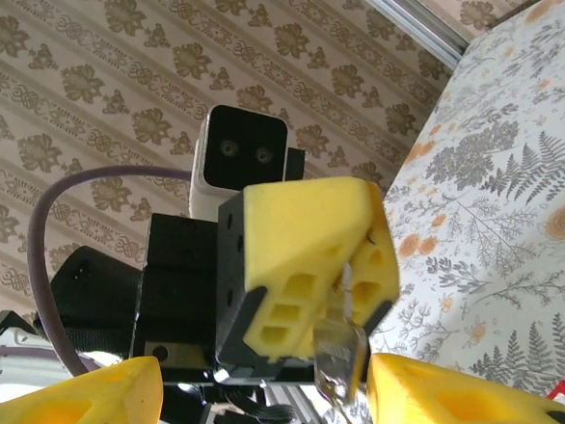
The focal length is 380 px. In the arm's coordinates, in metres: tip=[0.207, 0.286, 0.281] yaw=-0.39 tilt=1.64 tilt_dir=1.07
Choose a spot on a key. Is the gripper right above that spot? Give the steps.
Key: at (337, 355)
Going straight down, the gripper lands: below the picture
Error right in the picture ≈ 0.008 m
Error up in the picture ≈ 0.012 m
Picture right, in the arm's axes = (cos(yaw), sin(yaw)) = (cos(-0.39), sin(-0.39)) = (0.925, -0.380)
Picture up, in the arm's axes = (-sin(yaw), cos(yaw)) = (0.380, 0.925)
Move = error right × picture right + error up × picture up = 0.008 × (0.925, -0.380) + 0.012 × (0.380, 0.925) = (0.012, 0.008) m
Goal = tip + move = (0.207, 0.286) + (0.012, 0.008) = (0.219, 0.294) m
Length of the move = √(0.012² + 0.008²) = 0.014 m
Lined up (within 0.02 m)? 0.014 < 0.02, so yes
